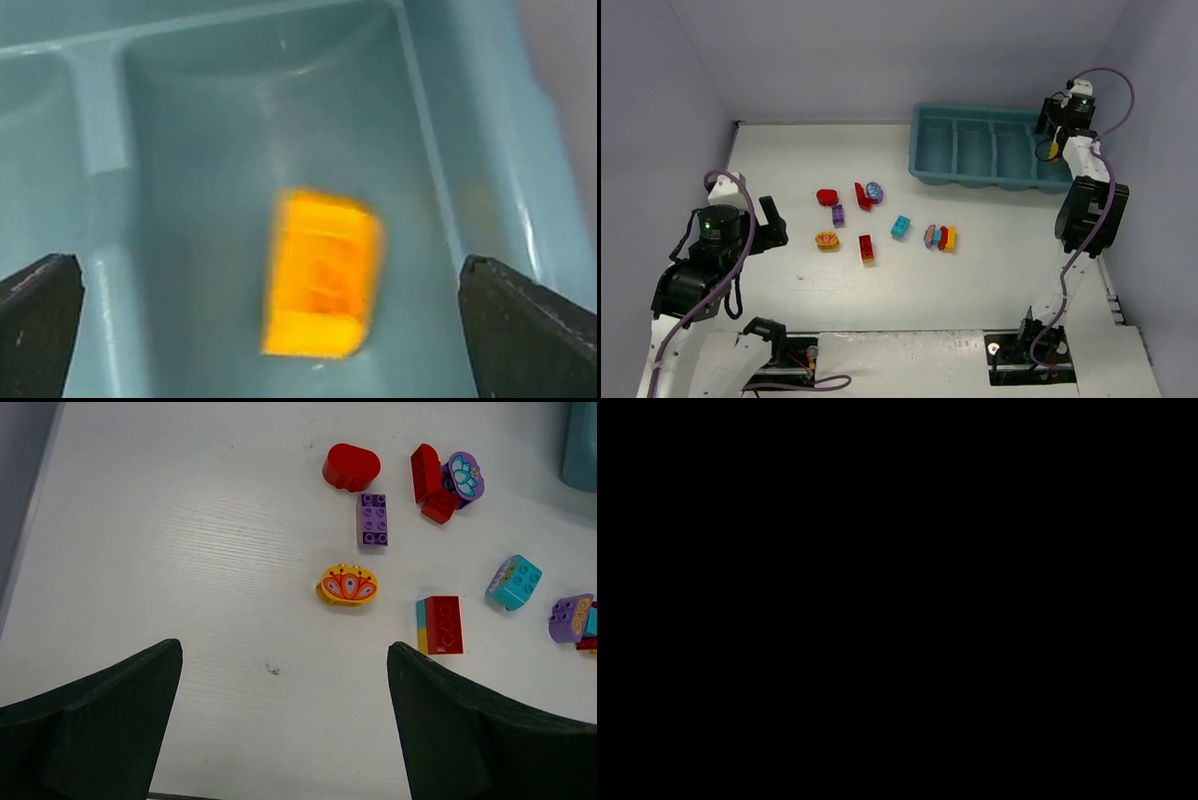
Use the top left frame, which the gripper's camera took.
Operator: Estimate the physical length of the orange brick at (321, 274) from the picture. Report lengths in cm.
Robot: At full length, the orange brick at (321, 274) measures close to 6.2 cm.
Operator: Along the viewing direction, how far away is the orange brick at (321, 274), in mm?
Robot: In camera coordinates, the orange brick at (321, 274) has a depth of 273 mm.
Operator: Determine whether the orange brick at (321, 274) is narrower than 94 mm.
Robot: Yes.
